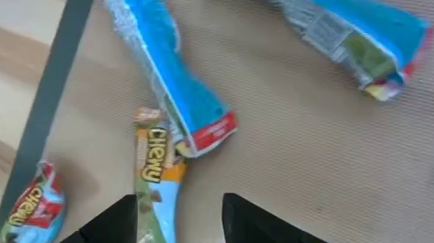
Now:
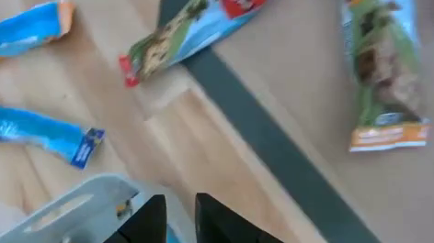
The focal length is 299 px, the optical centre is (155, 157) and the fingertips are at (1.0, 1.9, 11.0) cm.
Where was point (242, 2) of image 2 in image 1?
[43, 216]
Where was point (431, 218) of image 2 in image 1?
out of view
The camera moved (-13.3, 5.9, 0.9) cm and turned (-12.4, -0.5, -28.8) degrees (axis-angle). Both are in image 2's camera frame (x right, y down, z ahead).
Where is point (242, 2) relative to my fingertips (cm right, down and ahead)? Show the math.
Match in image 1: (43, 216)
Lens distortion: small
With the camera's turn undone = (43, 216) rotated by (12.4, 0.5, 28.8) degrees = (47, 93)
Parallax in x = 47 - 242 = -195 px
Pixels from centre = 47 - 155 = -108 px
Depth = (focal length * move right - pixels from centre * move ahead) / parallax = (299 * (-13.3) - (-108) * 0.9) / (-195) = (-3976.7 - (-97.2)) / (-195) = -3879.5 / (-195) = 19.9 cm
Right of the camera ≈ 5.9 cm
Down from the camera ≈ -10.5 cm
Offset = (right, down, depth) - fingertips = (5.9, -10.5, 19.9) - (1.0, 1.9, 11.0) = (4.9, -12.4, 8.9) cm
Between the fingers? no
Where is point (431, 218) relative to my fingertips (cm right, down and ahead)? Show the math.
Match in image 1: out of view, so can't triangulate
Depth by eye ≈ 17.7 cm
Right of the camera ≈ 16.6 cm
Down from the camera ≈ 3.7 cm
Offset = (right, down, depth) - fingertips = (16.6, 3.7, 17.7) - (1.0, 1.9, 11.0) = (15.6, 1.8, 6.7) cm
Between the fingers? no
